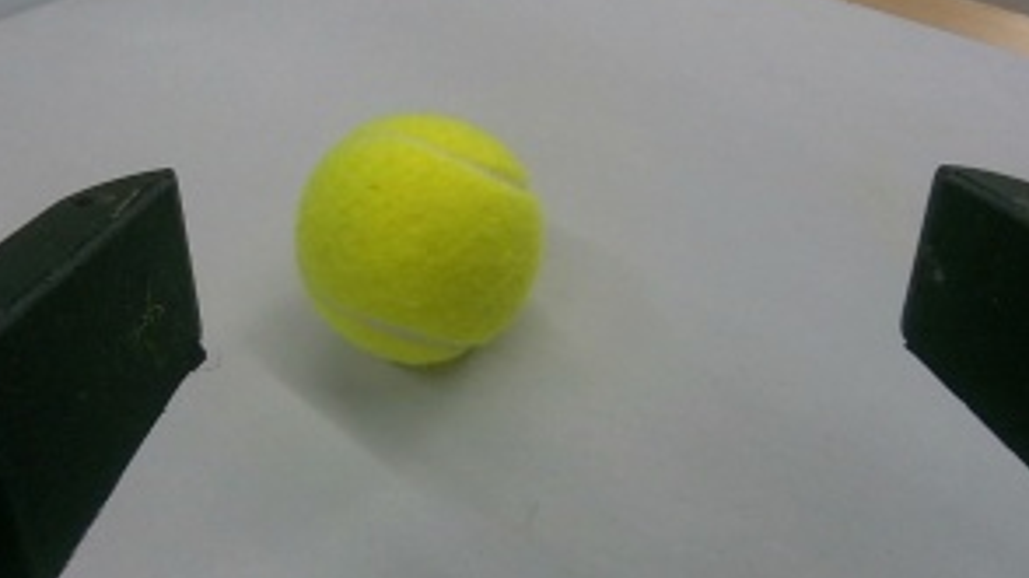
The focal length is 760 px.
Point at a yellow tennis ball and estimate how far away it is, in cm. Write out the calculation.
Location: (425, 236)
Endpoints: (362, 348), (474, 126)
Span in pixels = sqrt((474 - 362)^2 + (348 - 126)^2) = 249 px
Real span: about 6.2 cm
Depth = focal length * real span / span in pixels = 760 * 6.2 / 249 = 18.9 cm
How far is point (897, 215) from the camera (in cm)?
26.7
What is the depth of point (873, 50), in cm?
35.5
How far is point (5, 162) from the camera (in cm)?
27.5
